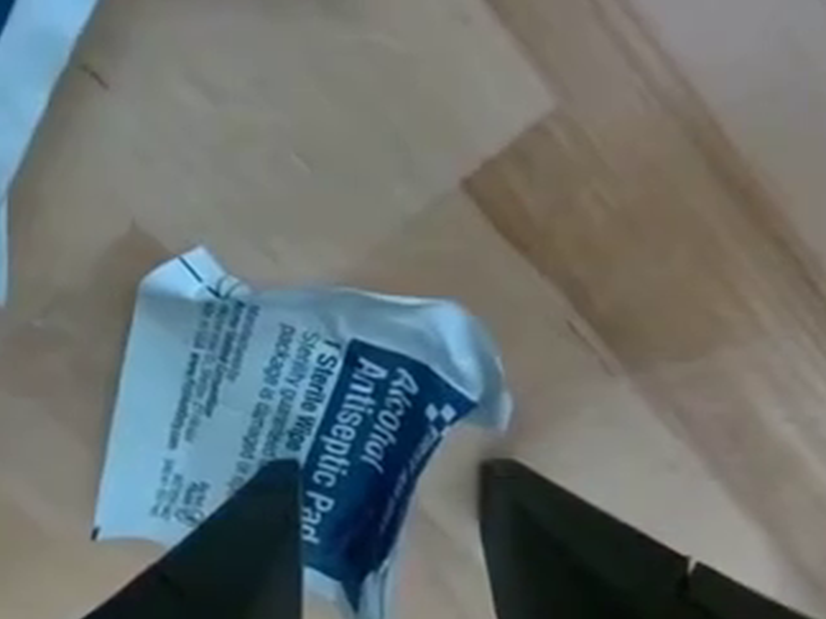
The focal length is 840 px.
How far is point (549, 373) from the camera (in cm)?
10.1
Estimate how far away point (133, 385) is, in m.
0.10
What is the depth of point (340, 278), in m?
0.10
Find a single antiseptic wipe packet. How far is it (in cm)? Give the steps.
Position in the image: (286, 406)
Opposite edges: (124, 351), (416, 485)
Apparent size = sqrt((416 - 124)**2 + (485 - 351)**2) = 321 px
Physical size ~ 4.0 cm
Depth = focal length * physical size / apparent size = 840 * 4.0 / 321 = 10.5 cm
